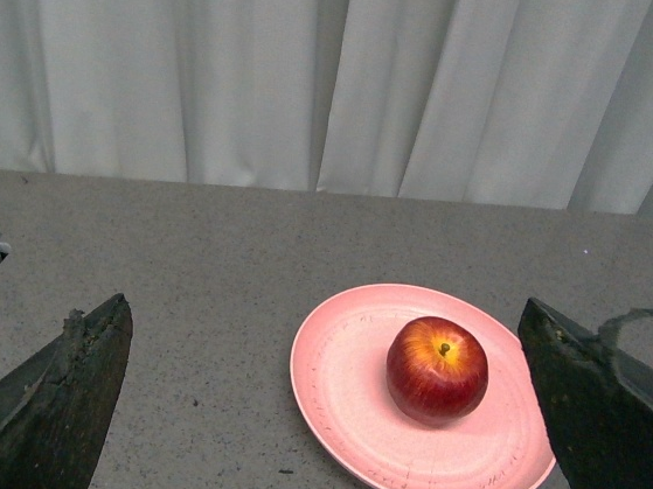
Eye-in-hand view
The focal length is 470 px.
1. How should I move, left or right, to get my gripper in line with the plate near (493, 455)? Reply in plain English.
Right!
2. How far is it, along the gripper's heading, from the fingertips to the plate? Use inches. Roughly is fine. Reply in plain English.
Around 6 inches forward.
3. In this image, is the apple less than 8 inches from the tips of the fingers? Reply YES or NO.
NO
